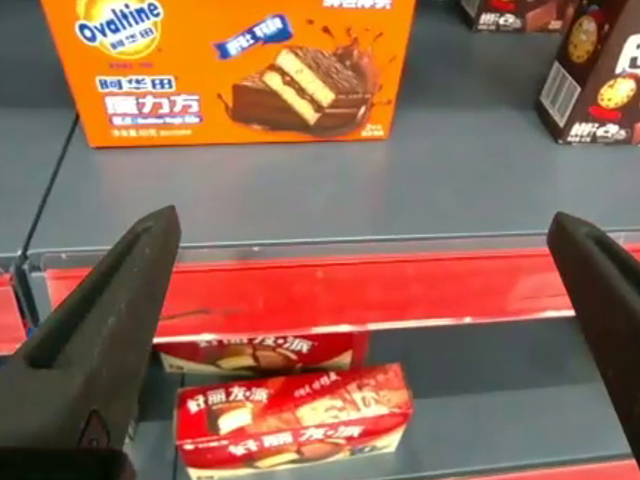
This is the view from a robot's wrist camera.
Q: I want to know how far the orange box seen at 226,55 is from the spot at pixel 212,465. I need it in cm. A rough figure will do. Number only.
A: 42
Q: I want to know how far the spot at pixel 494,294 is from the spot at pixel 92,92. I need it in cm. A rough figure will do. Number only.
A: 23
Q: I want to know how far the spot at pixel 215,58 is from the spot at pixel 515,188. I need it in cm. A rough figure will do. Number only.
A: 18
